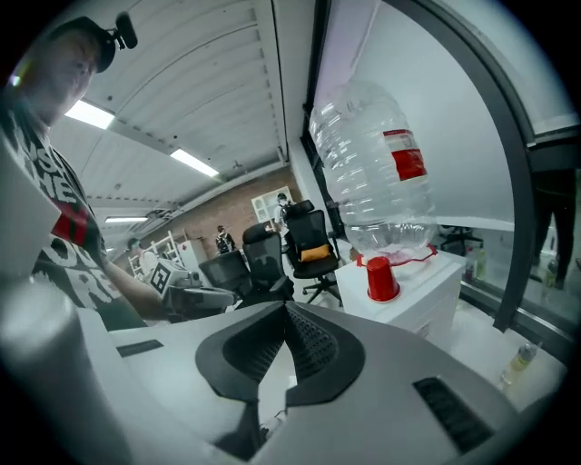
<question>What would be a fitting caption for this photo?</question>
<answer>A robot gripper's fisheye view of an office with a big clear bottle on a white stand.</answer>
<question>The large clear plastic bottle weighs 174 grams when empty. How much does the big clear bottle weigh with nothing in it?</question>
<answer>It weighs 174 grams when empty.</answer>
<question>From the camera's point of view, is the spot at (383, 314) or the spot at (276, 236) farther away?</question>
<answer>The spot at (276, 236).</answer>
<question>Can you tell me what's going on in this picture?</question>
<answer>A wide-angle gripper camera looks across a bright office where a person in a cap and printed T-shirt stands at the left, black chairs sit in the middle, and a large clear plastic bottle with a red cap-like piece beside it rests on a white surface at the right.</answer>
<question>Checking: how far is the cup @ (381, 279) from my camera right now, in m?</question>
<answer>Approximately 0.23 meters.</answer>
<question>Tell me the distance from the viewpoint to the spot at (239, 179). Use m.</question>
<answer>Approximately 3.27 meters.</answer>
